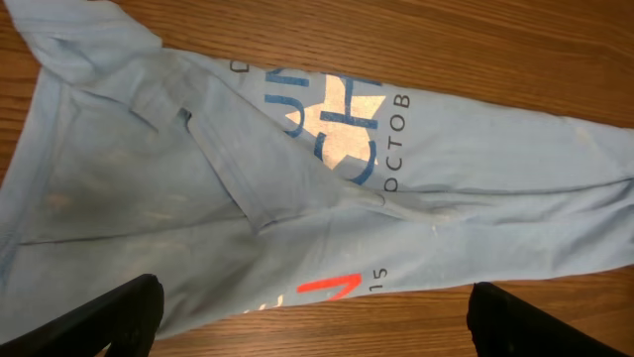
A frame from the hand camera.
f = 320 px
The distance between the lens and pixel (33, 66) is 20.1 centimetres.
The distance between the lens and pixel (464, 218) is 31.1 centimetres.
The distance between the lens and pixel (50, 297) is 21.5 centimetres.
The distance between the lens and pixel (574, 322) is 37.6 centimetres.
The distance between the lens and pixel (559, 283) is 36.2 centimetres.
